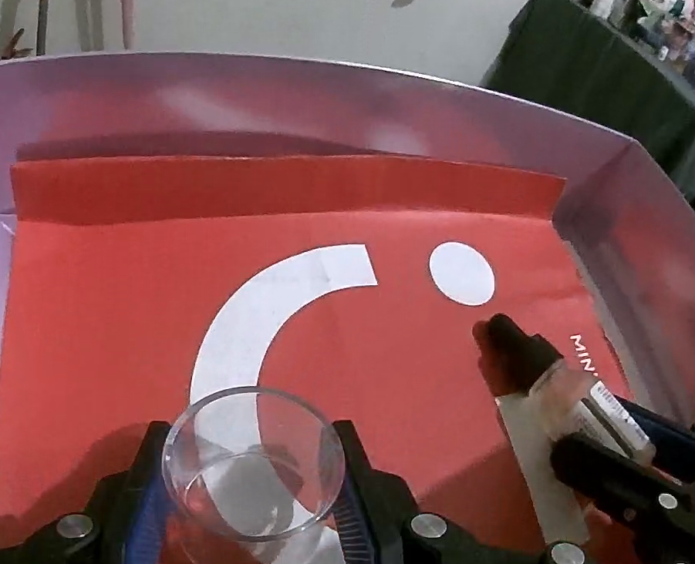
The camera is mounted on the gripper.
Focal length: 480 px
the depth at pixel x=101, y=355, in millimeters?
132 mm, roughly.
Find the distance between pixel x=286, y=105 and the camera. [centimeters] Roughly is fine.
Looks like 16 cm.
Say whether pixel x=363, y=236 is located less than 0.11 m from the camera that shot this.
nope
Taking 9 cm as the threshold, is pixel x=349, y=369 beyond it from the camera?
yep
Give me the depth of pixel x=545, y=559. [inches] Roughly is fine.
3 in from the camera.
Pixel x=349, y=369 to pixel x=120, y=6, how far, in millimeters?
Roughly 1170 mm in a straight line.
